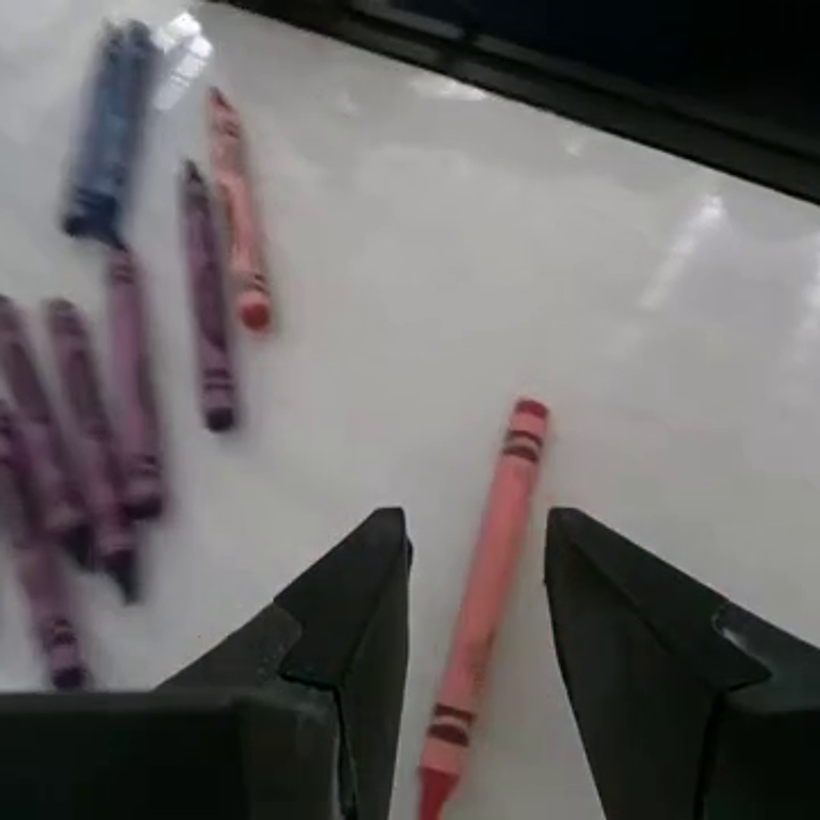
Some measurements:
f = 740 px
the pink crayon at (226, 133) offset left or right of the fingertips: left: 0.07m
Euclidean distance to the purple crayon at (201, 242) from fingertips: 0.15m
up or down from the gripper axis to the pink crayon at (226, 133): up
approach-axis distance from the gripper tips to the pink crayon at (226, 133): 0.16m
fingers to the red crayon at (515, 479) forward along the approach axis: 0.05m
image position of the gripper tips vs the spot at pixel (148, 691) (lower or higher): higher
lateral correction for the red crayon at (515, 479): right
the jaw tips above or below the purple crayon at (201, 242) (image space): below
